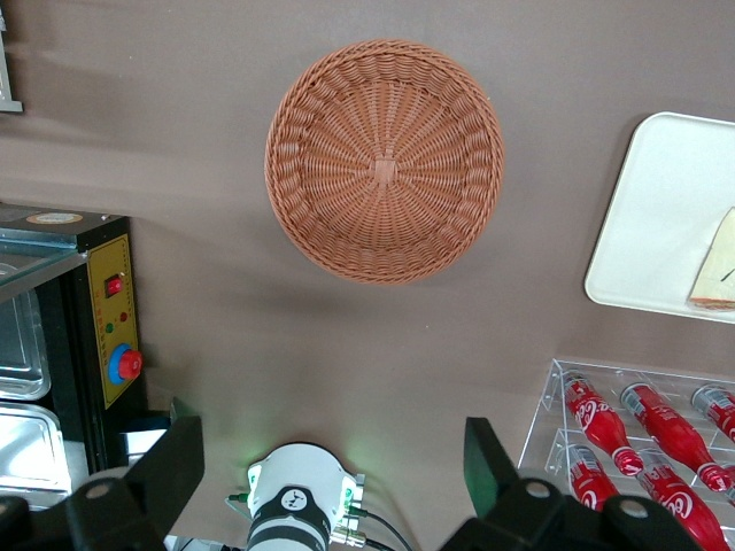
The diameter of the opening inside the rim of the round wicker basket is 10.8 inches.
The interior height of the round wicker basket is 1.8 inches.
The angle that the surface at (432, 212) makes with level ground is 4 degrees.
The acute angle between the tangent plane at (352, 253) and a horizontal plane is 50 degrees.
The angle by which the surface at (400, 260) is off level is 55 degrees.
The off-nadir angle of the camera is 19 degrees.
